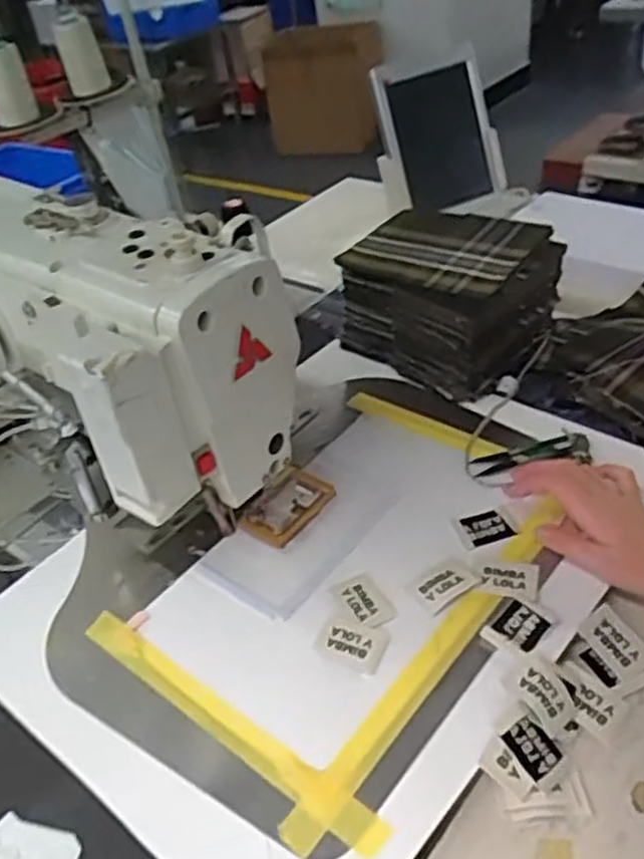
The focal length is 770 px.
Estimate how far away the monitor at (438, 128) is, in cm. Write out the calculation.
Opposite edges: (415, 61), (447, 208)
Actual size ~ 20.8 cm
Size in the image = sqrt((447 - 415)**2 + (208 - 61)**2) = 150 px
Distance = focal length * actual size / size in the image = 770 * 20.8 / 150 = 106.8 cm
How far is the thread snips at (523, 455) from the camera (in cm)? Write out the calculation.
Opposite edges: (468, 465), (590, 445)
Actual size ~ 11.1 cm
Size in the image = sqrt((590 - 468)**2 + (465 - 445)**2) = 124 px
Distance = focal length * actual size / size in the image = 770 * 11.1 / 124 = 68.9 cm
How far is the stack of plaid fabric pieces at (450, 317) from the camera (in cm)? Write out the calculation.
Opposite edges: (335, 262), (563, 262)
Actual size ~ 24.1 cm
Size in the image = 563 - 335 = 228 px
Distance = focal length * actual size / size in the image = 770 * 24.1 / 228 = 81.4 cm
